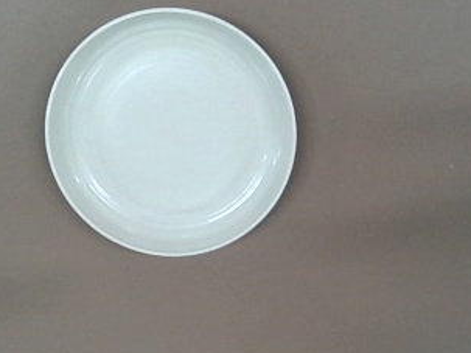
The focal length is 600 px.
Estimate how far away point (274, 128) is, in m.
0.481
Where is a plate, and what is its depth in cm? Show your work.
Location: (173, 117)
Opposite edges: (45, 132), (296, 132)
Apparent span = 296 - 45 = 251 px
True span ≈ 19.8 cm
Depth = focal length * true span / apparent span = 600 * 19.8 / 251 = 47.3 cm
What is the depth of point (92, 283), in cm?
54.3
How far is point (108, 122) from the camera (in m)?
0.488
